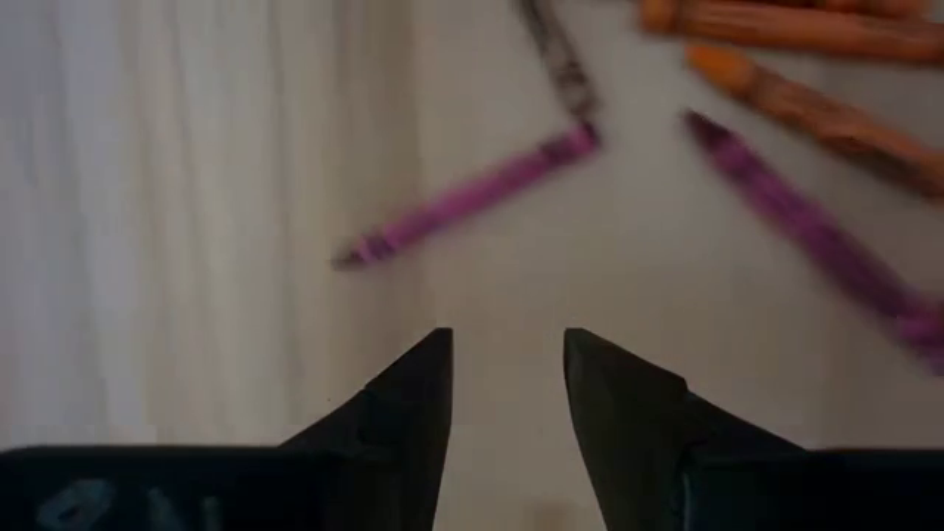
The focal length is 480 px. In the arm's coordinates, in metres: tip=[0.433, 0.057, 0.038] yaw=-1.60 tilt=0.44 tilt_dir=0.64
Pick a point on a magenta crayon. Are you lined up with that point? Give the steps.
Magenta crayon: pixel (857, 272)
Going straight down, the gripper lands at: (543, 332)
Gap right in the picture ≈ 0.079 m
Gap up in the picture ≈ 0.018 m
Picture right, in the arm's axes = (cos(yaw), sin(yaw)) = (cos(-1.60), sin(-1.60)) = (-0.029, -1.000)
Picture up, in the arm's axes = (-sin(yaw), cos(yaw)) = (1.000, -0.029)
Move = gap right · picture right + gap up · picture up = 0.079 · (-0.029, -1.000) + 0.018 · (1.000, -0.029) = (0.016, -0.080) m
Goal = tip + move = (0.433, 0.057) + (0.016, -0.080) = (0.449, -0.023) m
Length of the move = √(0.016² + (-0.080)²) = 0.082 m
Lined up (within 0.02 m)? 0.082 ≥ 0.02, so no
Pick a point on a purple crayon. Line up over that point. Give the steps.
Purple crayon: pixel (477, 193)
Going straight down, the gripper lands at: (543, 332)
Gap right in the picture ≈ -0.020 m
Gap up in the picture ≈ 0.042 m
Picture right, in the arm's axes = (cos(yaw), sin(yaw)) = (cos(-1.60), sin(-1.60)) = (-0.029, -1.000)
Picture up, in the arm's axes = (-sin(yaw), cos(yaw)) = (1.000, -0.029)
Move = gap right · picture right + gap up · picture up = -0.020 · (-0.029, -1.000) + 0.042 · (1.000, -0.029) = (0.043, 0.019) m
Goal = tip + move = (0.433, 0.057) + (0.043, 0.019) = (0.476, 0.076) m
Length of the move = √(0.043² + 0.019²) = 0.047 m
Lined up to begin with (within 0.02 m)? 0.047 ≥ 0.02, so no
